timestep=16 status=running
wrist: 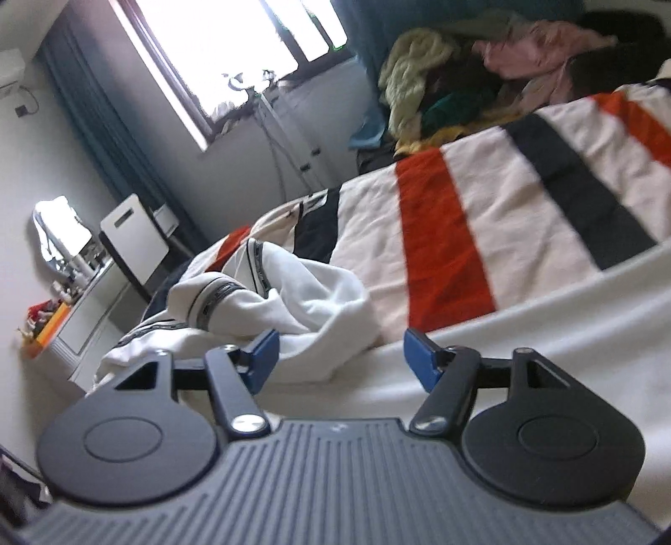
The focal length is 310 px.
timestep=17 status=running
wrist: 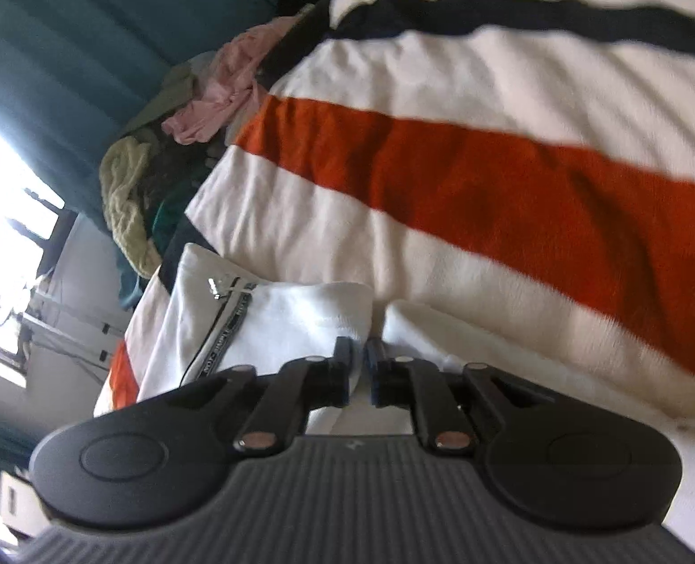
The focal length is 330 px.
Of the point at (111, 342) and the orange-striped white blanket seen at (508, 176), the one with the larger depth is the point at (111, 342).
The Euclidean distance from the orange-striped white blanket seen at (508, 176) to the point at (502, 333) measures 0.3 ft.
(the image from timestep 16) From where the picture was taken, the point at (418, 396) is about 0.8 ft away.
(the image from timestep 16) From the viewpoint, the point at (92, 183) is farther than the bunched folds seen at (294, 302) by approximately 4.2 ft.
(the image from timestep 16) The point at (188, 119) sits 5.4 ft from the camera.
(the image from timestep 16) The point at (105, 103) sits 4.7 ft from the camera.
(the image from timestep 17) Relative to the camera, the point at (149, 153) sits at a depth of 3.3 ft.
